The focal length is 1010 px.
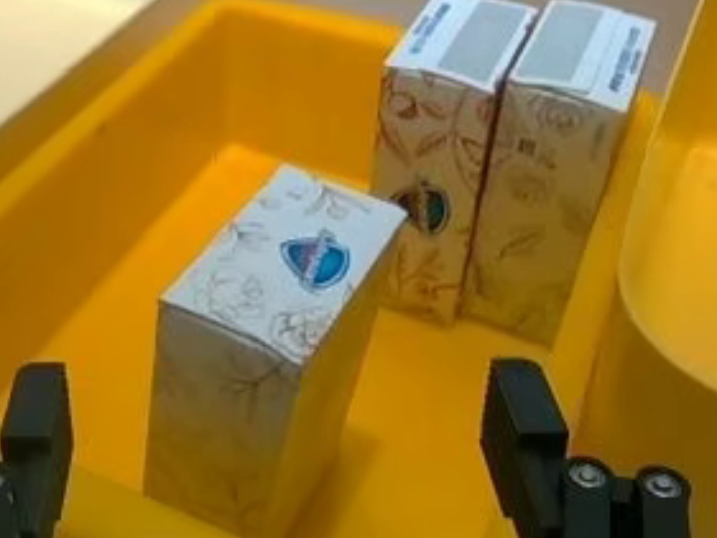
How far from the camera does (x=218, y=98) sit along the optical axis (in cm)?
41.3

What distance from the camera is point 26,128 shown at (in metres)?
0.317

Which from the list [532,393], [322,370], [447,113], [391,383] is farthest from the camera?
[391,383]

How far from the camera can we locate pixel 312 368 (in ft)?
0.724

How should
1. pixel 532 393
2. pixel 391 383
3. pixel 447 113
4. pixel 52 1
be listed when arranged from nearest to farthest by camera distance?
pixel 532 393
pixel 447 113
pixel 391 383
pixel 52 1

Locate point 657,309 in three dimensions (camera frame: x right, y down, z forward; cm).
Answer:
(10.8, 1.4, 38.9)

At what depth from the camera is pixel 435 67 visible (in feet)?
1.004

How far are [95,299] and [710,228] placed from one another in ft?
0.819

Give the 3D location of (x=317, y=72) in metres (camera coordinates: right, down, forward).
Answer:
(-0.017, -0.079, 0.402)

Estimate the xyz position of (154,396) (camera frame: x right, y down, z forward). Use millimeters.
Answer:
(-49, 30, 237)

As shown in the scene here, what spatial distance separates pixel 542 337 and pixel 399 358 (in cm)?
5.0

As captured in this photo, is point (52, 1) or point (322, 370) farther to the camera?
point (52, 1)

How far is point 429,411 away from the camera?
1.107ft

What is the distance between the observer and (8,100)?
46.2cm

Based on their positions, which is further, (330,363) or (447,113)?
(447,113)

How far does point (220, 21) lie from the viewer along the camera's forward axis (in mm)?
394

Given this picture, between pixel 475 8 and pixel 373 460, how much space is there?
0.151m

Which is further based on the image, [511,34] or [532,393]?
[511,34]

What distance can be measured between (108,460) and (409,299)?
118 millimetres

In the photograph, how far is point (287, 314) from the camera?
0.220 m

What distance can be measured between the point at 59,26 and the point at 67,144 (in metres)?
0.231

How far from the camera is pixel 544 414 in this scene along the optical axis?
16.7cm

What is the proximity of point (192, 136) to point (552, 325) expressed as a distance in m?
0.157
